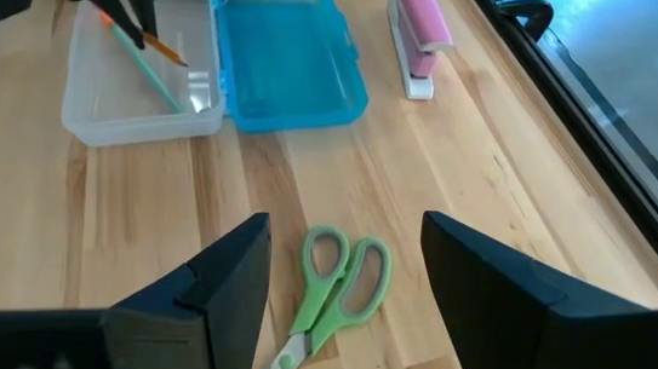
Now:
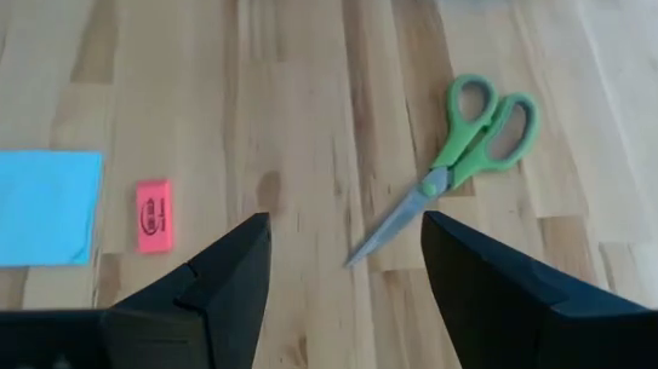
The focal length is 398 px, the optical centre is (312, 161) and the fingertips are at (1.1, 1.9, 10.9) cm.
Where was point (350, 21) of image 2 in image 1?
[202, 187]
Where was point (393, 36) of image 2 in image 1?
[245, 197]
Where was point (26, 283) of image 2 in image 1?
out of view
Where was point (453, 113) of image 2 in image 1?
[307, 270]
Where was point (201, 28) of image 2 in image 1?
[42, 220]
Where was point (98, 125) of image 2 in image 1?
out of view
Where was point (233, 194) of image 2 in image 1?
out of view
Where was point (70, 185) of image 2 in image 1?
out of view
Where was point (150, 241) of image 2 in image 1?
out of view
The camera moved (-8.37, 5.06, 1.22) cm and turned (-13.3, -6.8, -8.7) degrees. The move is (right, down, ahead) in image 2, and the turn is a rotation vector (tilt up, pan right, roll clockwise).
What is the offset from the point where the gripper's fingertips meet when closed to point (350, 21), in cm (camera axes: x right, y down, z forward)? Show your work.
Same point in image 1: (202, 187)
Lens distortion: small
Without the rotation = (202, 187) rotated by (13.3, 6.8, 8.7) degrees = (255, 81)
Parallax in x = 255 - 350 = -95 px
Pixels from centre = 255 - 312 = -57 px
Depth = (focal length · move right - pixels from centre · move ahead) / parallax = (398 · (-8.37) - (-57) · 1.22) / (-95) = (-3331.26 - (-69.54)) / (-95) = -3261.72 / (-95) = 34.3 cm
Right of the camera = (x - centre x) · depth / focal length = (350 - 312) · 34.3 / 398 = 3.3 cm
Down from the camera = (y - centre y) · depth / focal length = (21 - 161) · 34.3 / 398 = -12.1 cm
Offset = (right, down, depth) - fingertips = (3.3, -12.1, 34.3) - (1.1, 1.9, 10.9) = (2.2, -14.0, 23.4) cm
Between the fingers? no
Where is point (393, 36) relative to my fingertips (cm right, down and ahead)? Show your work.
Same point in image 1: (245, 197)
Lens distortion: small
Without the rotation = (245, 197) rotated by (13.3, 6.8, 8.7) degrees = (295, 98)
Parallax in x = 295 - 393 = -98 px
Pixels from centre = 295 - 312 = -17 px
Depth = (focal length · move right - pixels from centre · move ahead) / parallax = (398 · (-8.37) - (-17) · 1.22) / (-98) = (-3331.26 - (-20.74)) / (-98) = -3310.52 / (-98) = 33.8 cm
Right of the camera = (x - centre x) · depth / focal length = (393 - 312) · 33.8 / 398 = 6.9 cm
Down from the camera = (y - centre y) · depth / focal length = (36 - 161) · 33.8 / 398 = -10.6 cm
Offset = (right, down, depth) - fingertips = (6.9, -10.6, 33.8) - (1.1, 1.9, 10.9) = (5.8, -12.5, 22.9) cm
Between the fingers? no
